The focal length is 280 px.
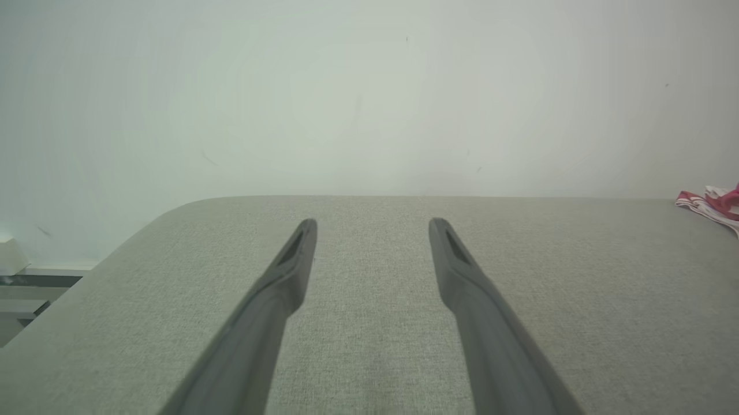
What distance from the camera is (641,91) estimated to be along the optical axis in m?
0.567

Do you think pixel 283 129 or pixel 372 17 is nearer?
pixel 372 17

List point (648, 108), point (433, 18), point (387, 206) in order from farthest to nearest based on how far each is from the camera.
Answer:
point (648, 108)
point (433, 18)
point (387, 206)

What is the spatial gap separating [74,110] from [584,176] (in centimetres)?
112.0

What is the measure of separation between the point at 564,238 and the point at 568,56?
0.415m

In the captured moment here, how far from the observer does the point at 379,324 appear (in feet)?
0.786

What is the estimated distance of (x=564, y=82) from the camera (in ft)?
1.820

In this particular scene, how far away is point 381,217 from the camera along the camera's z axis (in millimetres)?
394

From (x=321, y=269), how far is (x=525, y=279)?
0.210 m

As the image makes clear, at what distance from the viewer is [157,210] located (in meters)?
0.641

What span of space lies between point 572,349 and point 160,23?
0.754 metres

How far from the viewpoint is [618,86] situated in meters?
0.561

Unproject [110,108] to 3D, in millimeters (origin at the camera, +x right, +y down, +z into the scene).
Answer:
(-518, -224, 537)

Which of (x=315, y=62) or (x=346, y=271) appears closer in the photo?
(x=346, y=271)

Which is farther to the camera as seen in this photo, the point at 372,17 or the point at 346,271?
the point at 372,17

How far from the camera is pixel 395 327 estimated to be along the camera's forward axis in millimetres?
237

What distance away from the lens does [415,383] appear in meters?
0.200

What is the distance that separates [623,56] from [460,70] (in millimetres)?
337

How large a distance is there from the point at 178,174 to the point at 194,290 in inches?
17.60

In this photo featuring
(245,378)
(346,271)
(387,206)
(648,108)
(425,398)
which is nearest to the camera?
(245,378)

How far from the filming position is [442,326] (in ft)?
0.777

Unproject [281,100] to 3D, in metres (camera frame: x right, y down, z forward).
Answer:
(-0.173, -0.236, 0.548)

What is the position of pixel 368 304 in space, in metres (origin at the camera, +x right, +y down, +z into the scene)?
(-0.001, 0.077, 0.257)
